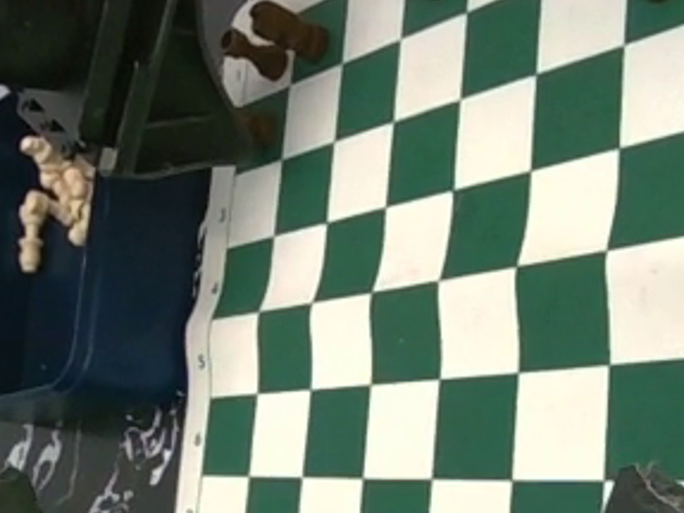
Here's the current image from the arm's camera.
### Estimate depth: the spot at pixel (342, 8). Reply in plain English.
The spot at pixel (342, 8) is at a depth of 0.485 metres.

### Does the spot at pixel (108, 106) sit beyond the 1 metre mark from the camera?
No

### How much more depth does the spot at pixel (201, 232) have than the spot at pixel (125, 13)? Reply in plain English.
Measured from the camera, the spot at pixel (201, 232) sits behind the spot at pixel (125, 13) by 0.142 metres.

### Let me know the depth of the spot at pixel (175, 60). Reply in plain English.
The depth of the spot at pixel (175, 60) is 0.426 metres.

